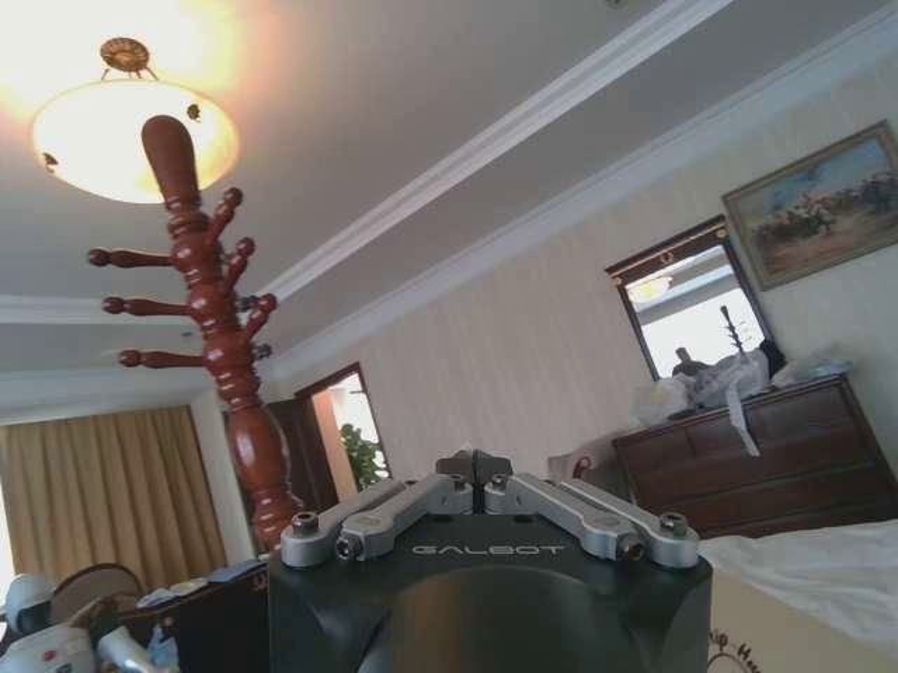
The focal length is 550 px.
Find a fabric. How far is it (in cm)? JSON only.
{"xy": [101, 490], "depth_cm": 441.1}
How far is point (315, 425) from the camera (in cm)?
545.7
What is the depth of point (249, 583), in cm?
311.9
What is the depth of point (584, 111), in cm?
280.3
